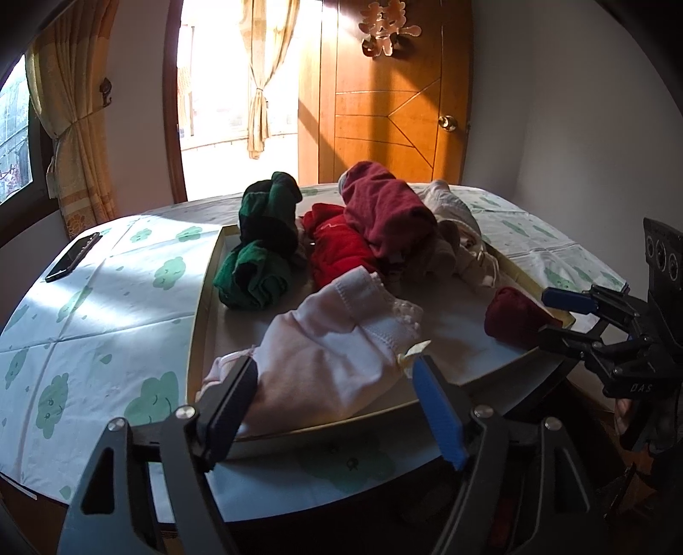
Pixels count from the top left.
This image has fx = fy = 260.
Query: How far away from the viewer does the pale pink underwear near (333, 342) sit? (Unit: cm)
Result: approximately 13.6 cm
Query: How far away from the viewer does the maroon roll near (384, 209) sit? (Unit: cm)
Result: approximately 16.9 cm
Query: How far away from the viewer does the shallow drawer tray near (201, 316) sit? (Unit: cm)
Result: approximately 16.5 cm
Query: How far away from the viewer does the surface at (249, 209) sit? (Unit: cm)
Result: approximately 18.7 cm
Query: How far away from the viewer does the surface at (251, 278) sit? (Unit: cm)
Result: approximately 16.9 cm
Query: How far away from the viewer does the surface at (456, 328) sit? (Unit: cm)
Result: approximately 18.3 cm
